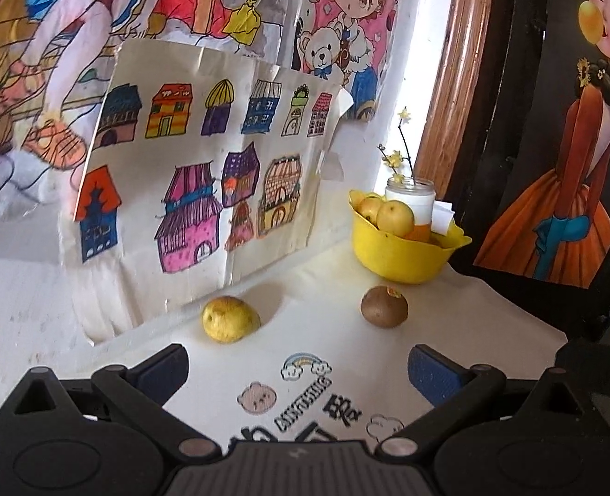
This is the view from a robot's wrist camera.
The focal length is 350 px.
Question: Can you measure point (97, 54) to point (213, 151)?
A) 1 centimetre B) 15 centimetres C) 3 centimetres D) 7 centimetres
Answer: B

Question: Can you measure point (257, 66) to point (514, 324)?
A) 25 centimetres B) 55 centimetres C) 12 centimetres
Answer: B

Question: Can you measure point (414, 89) to point (185, 119)?
A) 49 centimetres B) 33 centimetres C) 109 centimetres D) 73 centimetres
Answer: A

Question: Which one is closer up, point (514, 324) or point (213, 151)?
A) point (514, 324) B) point (213, 151)
Answer: B

Question: Which of point (97, 54) and point (185, 119) is at the front, depth-wise?
A) point (185, 119) B) point (97, 54)
Answer: B

Question: camera to point (429, 310) distance pls
A) 50 centimetres B) 17 centimetres C) 30 centimetres
Answer: A

Question: Which of the two, point (414, 89) or point (257, 66), is further from the camera?
A) point (414, 89) B) point (257, 66)
Answer: A

